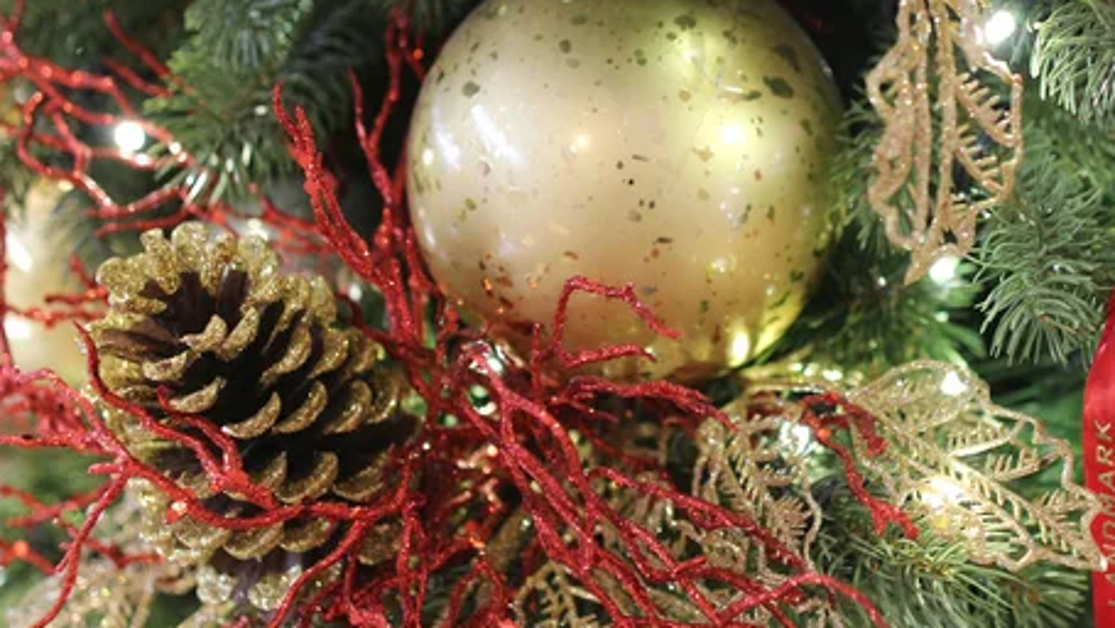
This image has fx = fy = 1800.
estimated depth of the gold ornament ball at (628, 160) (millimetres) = 419
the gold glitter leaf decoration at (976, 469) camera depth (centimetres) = 42.0
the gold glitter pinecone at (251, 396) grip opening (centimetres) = 6.1
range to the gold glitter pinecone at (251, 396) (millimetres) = 420
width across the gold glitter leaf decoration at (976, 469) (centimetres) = 3.4
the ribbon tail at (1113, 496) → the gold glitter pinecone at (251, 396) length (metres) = 0.202
